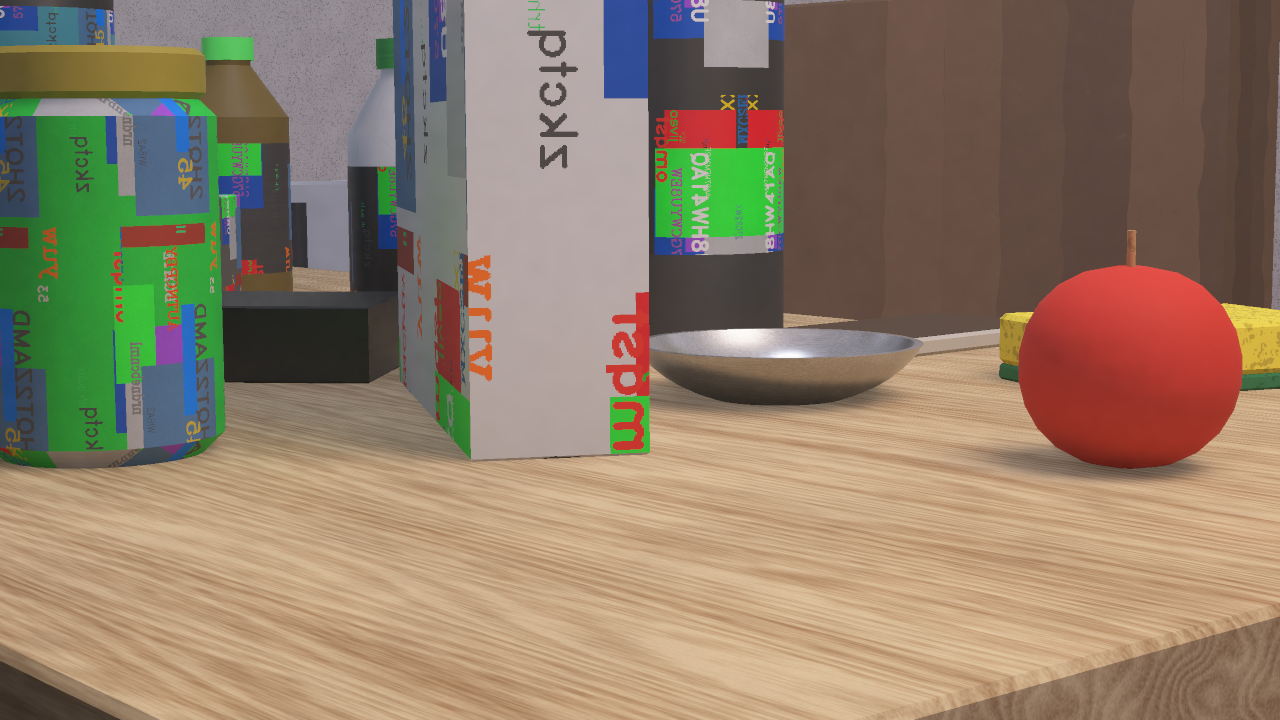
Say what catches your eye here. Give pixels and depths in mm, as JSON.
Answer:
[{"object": "bowl", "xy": [780, 373], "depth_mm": 686}]

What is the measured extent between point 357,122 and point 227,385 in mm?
160

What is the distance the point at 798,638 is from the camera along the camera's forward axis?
38.7 centimetres

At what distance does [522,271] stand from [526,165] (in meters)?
0.031

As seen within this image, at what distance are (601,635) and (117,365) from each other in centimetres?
24.3

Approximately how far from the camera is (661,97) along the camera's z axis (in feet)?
3.003

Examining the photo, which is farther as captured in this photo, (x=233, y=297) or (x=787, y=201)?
(x=787, y=201)

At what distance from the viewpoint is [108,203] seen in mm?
574

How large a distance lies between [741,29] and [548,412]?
1.199 feet

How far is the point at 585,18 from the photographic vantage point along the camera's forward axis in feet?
1.927

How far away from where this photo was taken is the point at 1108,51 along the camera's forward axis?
2.237 m

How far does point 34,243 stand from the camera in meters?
0.574

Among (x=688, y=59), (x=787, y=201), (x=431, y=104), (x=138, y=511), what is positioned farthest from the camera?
(x=787, y=201)

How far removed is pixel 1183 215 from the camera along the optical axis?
2178 mm

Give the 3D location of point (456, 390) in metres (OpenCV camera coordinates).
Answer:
(-0.056, 0.009, 0.621)

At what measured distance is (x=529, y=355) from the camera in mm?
595

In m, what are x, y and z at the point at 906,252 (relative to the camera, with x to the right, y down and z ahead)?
(0.329, -0.133, 2.490)

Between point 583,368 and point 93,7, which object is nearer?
point 583,368
